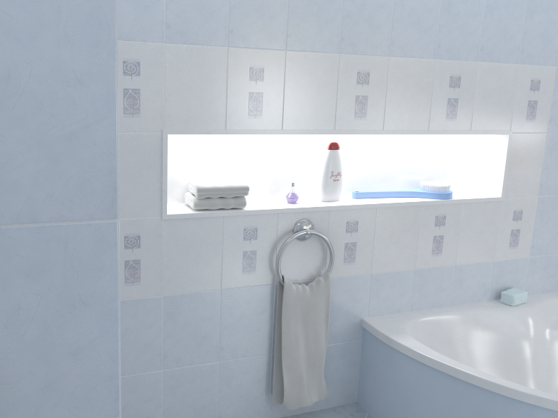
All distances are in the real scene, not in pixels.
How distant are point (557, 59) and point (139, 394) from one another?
2.58m

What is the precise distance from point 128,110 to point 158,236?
1.68 feet

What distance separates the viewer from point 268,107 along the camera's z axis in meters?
2.57

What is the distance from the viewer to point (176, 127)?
2420mm

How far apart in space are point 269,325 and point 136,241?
74 cm

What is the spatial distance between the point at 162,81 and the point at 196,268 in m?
0.77

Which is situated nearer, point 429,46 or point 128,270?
point 128,270

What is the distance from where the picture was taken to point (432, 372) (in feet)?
8.62

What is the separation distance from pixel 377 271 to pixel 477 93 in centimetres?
98

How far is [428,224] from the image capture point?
307 cm

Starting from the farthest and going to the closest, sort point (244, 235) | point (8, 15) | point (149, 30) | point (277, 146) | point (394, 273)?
point (394, 273), point (277, 146), point (244, 235), point (149, 30), point (8, 15)

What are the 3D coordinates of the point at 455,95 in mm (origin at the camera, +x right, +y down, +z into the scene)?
(826, -533, 2977)

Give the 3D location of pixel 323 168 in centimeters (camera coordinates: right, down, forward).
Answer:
(20, -18, 285)

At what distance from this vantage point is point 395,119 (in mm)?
2858

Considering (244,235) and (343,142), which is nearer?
(244,235)

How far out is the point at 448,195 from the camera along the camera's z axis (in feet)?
10.1

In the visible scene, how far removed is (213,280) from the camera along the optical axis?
2.62 m

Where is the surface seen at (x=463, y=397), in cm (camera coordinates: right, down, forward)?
(74, 76, 253)

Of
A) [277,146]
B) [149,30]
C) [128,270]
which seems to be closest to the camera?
[149,30]

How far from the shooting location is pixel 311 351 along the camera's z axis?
9.30 feet

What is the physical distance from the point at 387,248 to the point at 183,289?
101 cm

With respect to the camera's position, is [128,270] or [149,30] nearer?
[149,30]

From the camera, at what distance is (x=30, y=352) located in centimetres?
92
